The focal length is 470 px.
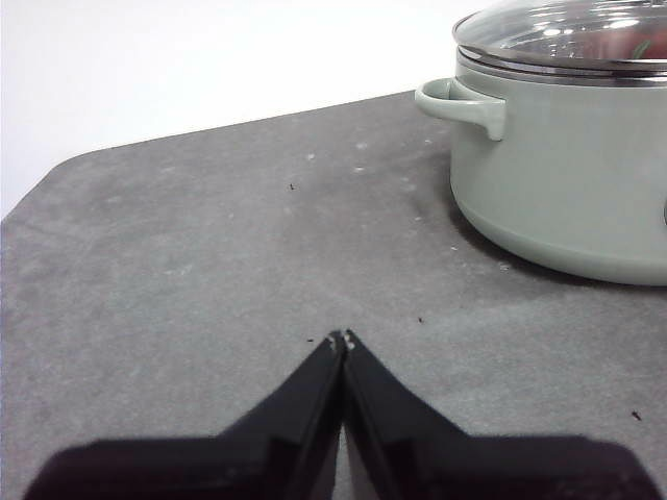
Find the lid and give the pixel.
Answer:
[568, 31]

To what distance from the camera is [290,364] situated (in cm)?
29.2

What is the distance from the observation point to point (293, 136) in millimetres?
657

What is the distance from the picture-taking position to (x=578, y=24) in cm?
38.9

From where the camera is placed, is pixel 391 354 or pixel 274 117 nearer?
pixel 391 354

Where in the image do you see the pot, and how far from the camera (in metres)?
(568,177), 0.267 metres

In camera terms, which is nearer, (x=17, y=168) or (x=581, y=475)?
(x=581, y=475)

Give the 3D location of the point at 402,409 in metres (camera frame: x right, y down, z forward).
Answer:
(0.011, 0.029, 0.087)

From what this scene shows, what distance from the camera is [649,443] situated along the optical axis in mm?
215

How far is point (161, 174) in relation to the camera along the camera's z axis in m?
0.607

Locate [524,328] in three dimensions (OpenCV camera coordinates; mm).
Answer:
(111, 47, 287)

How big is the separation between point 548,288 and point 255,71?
575 mm

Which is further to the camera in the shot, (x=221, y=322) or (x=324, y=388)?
(x=221, y=322)

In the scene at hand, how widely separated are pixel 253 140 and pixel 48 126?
0.310 meters

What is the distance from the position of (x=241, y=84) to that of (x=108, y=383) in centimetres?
54.9

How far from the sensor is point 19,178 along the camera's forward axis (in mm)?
727

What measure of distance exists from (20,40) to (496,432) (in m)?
0.753

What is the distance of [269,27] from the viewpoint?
697mm

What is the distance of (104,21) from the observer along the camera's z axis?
2.137 feet
